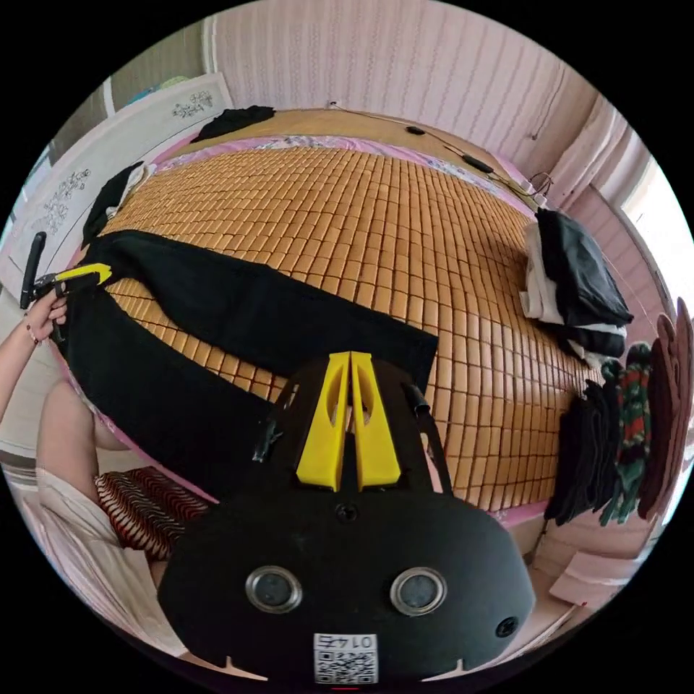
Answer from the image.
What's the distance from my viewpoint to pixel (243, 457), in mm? 195
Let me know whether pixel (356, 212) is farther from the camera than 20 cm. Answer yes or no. yes
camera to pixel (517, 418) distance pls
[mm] 237
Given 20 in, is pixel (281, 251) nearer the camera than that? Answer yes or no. yes
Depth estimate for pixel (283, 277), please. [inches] 10.7
